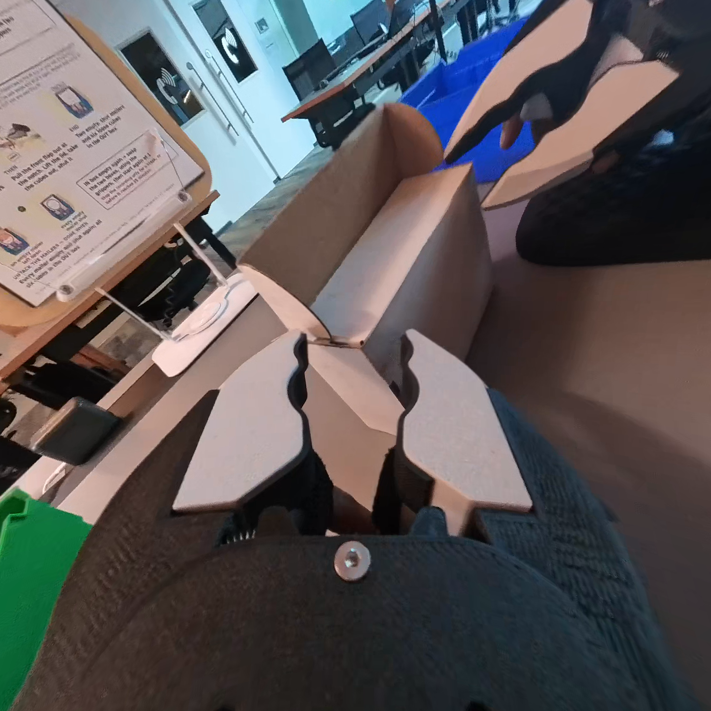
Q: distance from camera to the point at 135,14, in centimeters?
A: 325.3 cm
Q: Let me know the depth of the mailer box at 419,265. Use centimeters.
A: 15.4 cm
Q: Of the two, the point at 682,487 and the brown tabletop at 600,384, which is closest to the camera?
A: The point at 682,487
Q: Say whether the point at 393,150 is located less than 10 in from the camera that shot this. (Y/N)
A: Y
